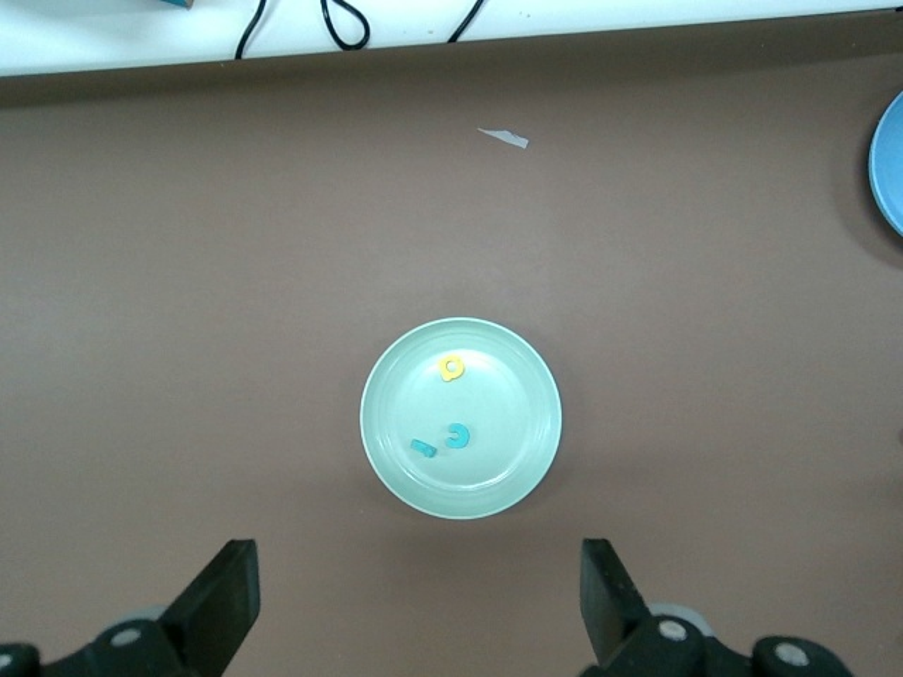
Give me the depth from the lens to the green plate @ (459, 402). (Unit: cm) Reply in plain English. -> From where the picture was taken, the green plate @ (459, 402) is about 55.6 centimetres away.
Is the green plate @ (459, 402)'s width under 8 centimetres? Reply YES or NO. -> NO.
